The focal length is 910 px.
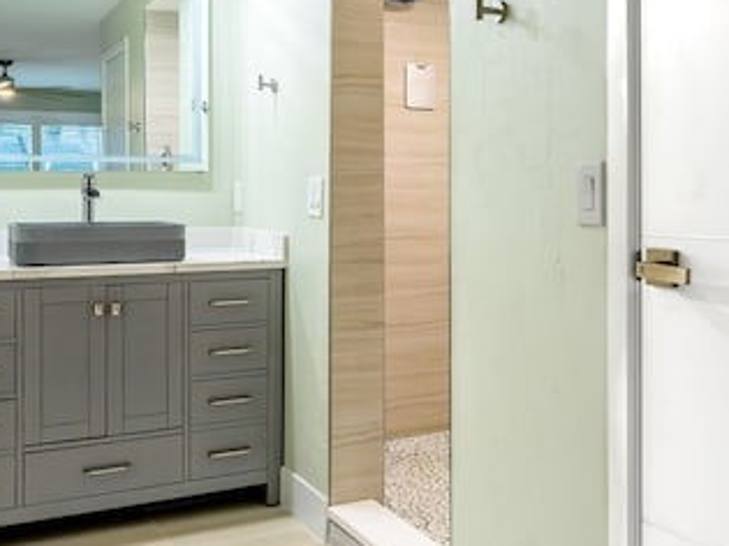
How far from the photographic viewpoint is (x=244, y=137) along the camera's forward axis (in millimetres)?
3776

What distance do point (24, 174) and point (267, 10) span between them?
1.12 meters

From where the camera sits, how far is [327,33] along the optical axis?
2937 mm

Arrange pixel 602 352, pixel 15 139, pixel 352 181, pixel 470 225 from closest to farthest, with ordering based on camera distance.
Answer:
pixel 602 352 → pixel 470 225 → pixel 352 181 → pixel 15 139

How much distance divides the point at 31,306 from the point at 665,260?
223cm

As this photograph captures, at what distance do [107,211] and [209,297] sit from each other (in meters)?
0.72

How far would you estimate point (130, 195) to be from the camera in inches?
150

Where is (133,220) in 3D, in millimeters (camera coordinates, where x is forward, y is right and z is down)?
(3789, -908, -215)

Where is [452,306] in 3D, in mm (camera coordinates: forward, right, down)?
(2282, 223, 83)

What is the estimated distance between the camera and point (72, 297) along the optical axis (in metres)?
3.15

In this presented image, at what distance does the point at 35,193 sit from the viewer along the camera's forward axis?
367cm

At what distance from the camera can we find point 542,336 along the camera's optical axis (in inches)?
75.2

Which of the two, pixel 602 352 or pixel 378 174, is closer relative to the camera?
pixel 602 352

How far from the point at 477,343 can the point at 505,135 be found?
1.65ft

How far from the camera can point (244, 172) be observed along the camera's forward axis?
12.5ft

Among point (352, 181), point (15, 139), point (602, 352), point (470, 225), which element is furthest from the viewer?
point (15, 139)

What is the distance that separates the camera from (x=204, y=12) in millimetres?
3845

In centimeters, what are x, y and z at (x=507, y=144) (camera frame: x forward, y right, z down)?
(200, 32, -29)

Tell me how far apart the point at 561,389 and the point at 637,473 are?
0.26 metres

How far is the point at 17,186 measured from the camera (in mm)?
3651

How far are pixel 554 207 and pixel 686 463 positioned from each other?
1.92ft

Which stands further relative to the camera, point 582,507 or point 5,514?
point 5,514

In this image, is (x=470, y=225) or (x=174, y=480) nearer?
(x=470, y=225)
